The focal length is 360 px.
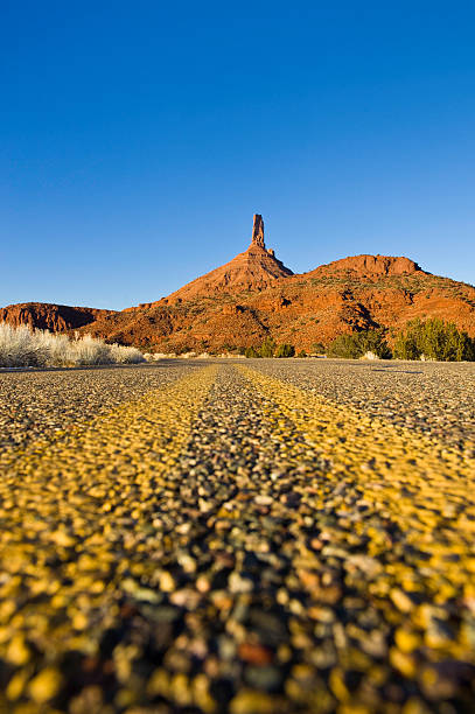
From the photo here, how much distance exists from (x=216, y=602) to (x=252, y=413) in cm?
371

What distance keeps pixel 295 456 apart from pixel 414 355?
3147 cm

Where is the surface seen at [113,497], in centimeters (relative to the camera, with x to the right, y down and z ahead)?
(-78, 89, 226)

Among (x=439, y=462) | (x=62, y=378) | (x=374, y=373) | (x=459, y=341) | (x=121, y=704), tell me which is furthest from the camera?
(x=459, y=341)

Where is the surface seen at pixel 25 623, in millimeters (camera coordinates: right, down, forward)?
(-732, 919, 1232)

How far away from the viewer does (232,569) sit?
155cm

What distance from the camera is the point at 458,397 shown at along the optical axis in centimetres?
661

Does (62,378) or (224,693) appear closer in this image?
(224,693)

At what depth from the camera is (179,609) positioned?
51.6 inches

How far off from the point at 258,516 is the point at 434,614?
945mm

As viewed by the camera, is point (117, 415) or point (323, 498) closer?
point (323, 498)

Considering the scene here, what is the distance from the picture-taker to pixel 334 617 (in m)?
1.26

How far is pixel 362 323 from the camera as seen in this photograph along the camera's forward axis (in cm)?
6094

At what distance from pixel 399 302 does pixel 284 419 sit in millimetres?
69780

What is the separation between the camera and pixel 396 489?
234 cm

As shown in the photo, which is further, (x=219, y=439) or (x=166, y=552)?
(x=219, y=439)

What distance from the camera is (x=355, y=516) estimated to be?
1992 mm

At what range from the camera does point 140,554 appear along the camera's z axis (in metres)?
1.64

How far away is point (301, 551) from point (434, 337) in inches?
1236

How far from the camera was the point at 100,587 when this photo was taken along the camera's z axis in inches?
56.3

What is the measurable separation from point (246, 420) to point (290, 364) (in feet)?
56.6

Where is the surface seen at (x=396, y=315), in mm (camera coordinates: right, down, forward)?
(27993, -7307, 63094)

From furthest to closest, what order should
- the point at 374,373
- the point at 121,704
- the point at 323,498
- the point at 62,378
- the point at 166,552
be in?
the point at 374,373 → the point at 62,378 → the point at 323,498 → the point at 166,552 → the point at 121,704
